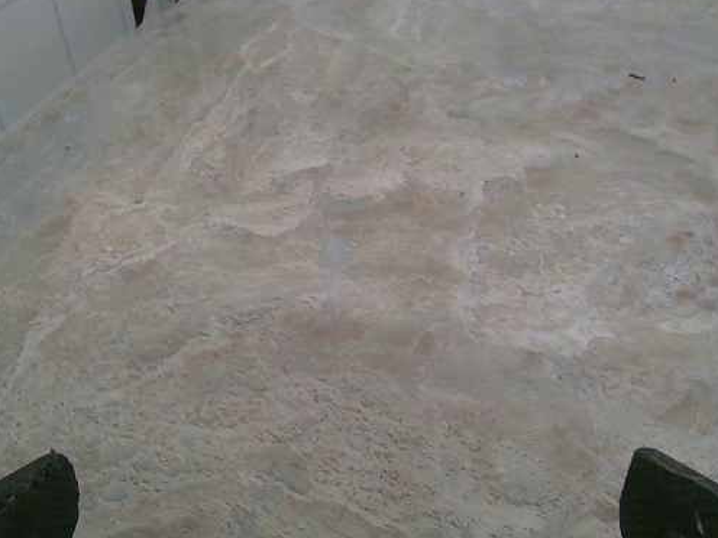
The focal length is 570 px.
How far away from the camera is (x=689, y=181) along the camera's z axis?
25.3 cm

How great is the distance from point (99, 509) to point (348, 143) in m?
0.19

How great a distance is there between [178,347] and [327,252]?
0.216 feet

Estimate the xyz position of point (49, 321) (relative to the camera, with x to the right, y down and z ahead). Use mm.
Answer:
(-104, 18, 186)

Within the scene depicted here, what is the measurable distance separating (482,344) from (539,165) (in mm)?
112

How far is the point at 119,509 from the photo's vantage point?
0.14 metres

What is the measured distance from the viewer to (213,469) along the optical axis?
0.15 metres

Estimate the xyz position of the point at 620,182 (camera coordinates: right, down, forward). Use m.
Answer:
(0.114, -0.037, 0.251)

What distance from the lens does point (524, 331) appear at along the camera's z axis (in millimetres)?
188

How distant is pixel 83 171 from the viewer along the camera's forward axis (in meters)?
0.25

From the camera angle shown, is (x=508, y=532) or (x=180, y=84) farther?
(x=180, y=84)

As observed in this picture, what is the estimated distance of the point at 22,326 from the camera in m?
0.18

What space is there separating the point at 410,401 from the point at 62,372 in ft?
0.35

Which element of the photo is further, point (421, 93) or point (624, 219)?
point (421, 93)

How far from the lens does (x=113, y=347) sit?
179mm

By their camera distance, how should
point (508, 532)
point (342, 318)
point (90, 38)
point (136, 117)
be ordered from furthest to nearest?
point (90, 38), point (136, 117), point (342, 318), point (508, 532)

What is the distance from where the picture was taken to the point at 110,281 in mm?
201

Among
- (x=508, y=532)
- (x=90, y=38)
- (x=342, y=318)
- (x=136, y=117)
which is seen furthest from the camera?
(x=90, y=38)

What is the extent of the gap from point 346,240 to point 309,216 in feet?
0.07

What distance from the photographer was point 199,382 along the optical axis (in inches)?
6.70

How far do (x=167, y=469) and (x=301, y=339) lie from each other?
0.06 meters

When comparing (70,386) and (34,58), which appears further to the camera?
(34,58)

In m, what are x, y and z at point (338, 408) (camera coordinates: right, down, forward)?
(-0.006, 0.041, 0.165)
